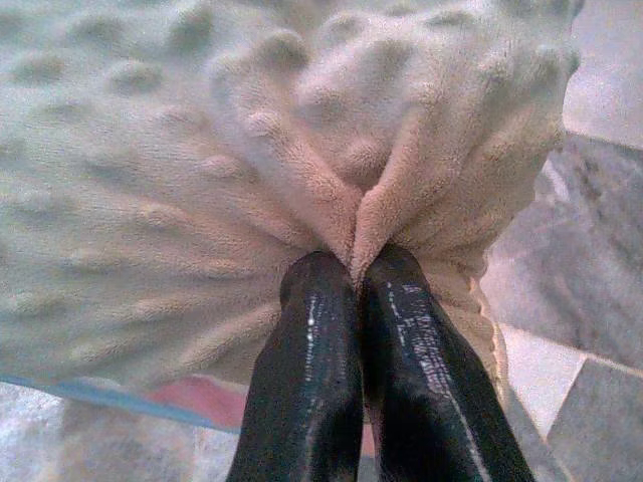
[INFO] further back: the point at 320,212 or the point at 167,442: The point at 167,442.
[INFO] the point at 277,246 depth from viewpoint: 10.3 cm.
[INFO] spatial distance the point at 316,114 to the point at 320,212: 2.4 cm.
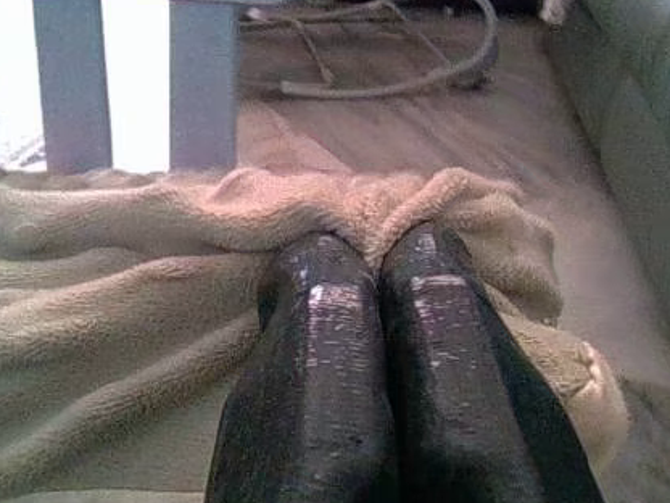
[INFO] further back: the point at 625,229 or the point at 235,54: The point at 625,229.
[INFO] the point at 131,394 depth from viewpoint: 10.6 cm.
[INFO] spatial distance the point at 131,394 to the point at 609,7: 97.3 cm.
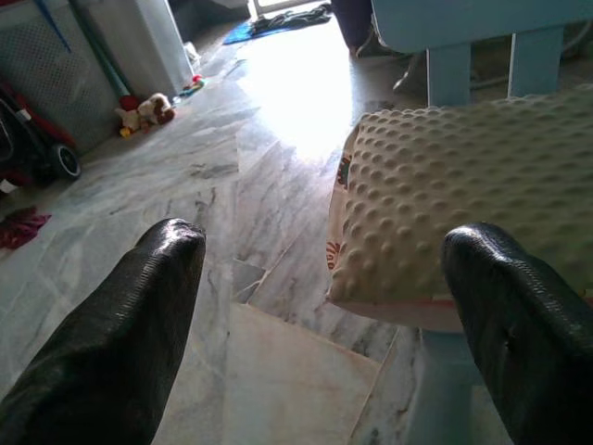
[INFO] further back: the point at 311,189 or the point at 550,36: The point at 311,189.
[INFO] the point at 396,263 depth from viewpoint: 27.8 cm.
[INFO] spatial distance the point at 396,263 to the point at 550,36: 33.4 cm.
